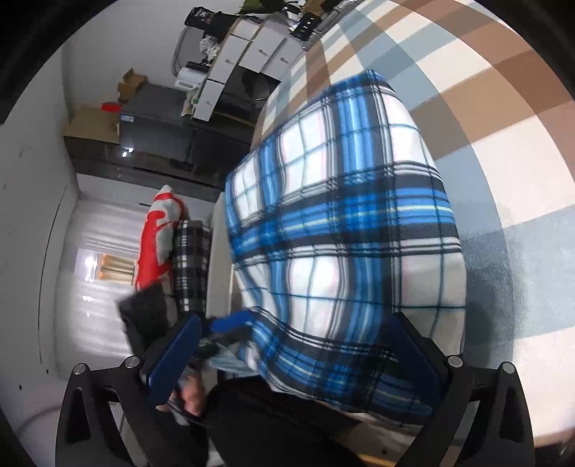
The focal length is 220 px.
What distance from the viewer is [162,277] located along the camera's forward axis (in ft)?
1.229

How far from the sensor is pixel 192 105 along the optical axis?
4.296ft

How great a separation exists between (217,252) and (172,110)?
5.783 feet

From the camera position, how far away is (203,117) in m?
1.386

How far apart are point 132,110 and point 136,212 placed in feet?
5.861

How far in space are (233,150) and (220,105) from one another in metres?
0.470

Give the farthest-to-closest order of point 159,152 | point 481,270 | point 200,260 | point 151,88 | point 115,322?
point 115,322
point 159,152
point 151,88
point 200,260
point 481,270

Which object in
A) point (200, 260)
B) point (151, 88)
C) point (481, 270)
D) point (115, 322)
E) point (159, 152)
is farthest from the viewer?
point (115, 322)

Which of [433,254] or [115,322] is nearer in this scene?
[433,254]

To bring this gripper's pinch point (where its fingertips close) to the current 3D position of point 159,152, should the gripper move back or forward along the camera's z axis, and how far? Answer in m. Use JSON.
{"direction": "forward", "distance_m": 1.658}

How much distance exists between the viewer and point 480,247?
0.093 meters

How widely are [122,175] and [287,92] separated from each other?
9.013 feet

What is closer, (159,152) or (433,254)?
(433,254)

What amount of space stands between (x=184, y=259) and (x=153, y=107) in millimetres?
1843

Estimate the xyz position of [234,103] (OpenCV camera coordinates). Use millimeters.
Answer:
(-487, -1165, 1466)

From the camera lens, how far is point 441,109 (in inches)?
4.68

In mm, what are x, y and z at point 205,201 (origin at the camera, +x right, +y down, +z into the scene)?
(-1159, -607, 2652)

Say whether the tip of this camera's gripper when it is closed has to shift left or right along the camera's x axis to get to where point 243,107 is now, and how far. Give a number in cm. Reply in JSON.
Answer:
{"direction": "left", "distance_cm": 42.7}

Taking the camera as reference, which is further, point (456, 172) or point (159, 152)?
point (159, 152)

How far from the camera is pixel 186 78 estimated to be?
1.040 m

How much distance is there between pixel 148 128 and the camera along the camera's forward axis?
1.452 m

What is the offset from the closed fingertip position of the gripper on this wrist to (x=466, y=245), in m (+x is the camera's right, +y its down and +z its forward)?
(0.099, -0.039, -0.027)

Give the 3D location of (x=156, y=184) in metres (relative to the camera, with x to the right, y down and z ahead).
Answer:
(-1.714, -0.791, 2.278)

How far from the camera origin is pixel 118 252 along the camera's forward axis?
256.0cm

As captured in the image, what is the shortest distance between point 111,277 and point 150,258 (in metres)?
3.320

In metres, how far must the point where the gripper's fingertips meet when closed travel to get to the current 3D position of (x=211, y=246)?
0.415

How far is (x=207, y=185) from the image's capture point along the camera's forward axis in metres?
2.415
